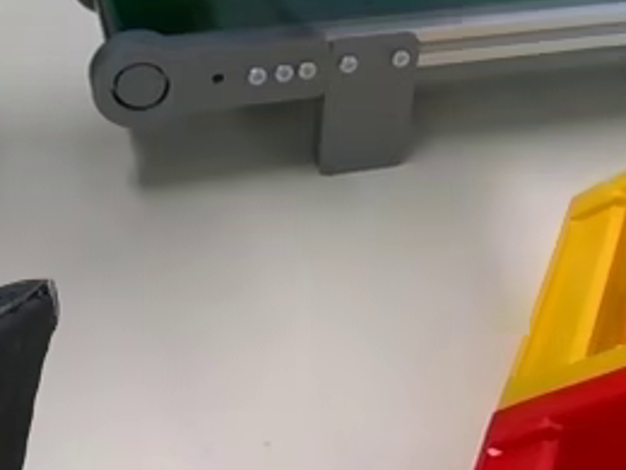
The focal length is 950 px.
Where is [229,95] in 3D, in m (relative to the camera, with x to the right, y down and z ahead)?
(-0.034, -0.057, 0.384)

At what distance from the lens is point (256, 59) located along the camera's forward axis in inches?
14.77

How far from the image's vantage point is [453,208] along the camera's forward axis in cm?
41.2

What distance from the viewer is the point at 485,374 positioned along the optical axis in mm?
340

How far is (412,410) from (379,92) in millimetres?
143

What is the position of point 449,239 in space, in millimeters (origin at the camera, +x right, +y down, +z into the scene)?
(56, 2, 396)

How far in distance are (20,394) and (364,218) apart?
1.046 ft

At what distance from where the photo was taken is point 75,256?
0.376m

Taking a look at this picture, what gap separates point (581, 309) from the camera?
1.004 feet

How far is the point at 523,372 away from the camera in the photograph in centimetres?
29.7

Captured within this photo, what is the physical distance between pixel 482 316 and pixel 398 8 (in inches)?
5.47

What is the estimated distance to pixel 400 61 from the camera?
1.310 feet

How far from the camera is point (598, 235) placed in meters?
0.340

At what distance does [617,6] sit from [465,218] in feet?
0.399

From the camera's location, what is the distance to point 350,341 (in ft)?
1.151

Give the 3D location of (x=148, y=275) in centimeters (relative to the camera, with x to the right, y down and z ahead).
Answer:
(-6.4, 1.6, 37.0)
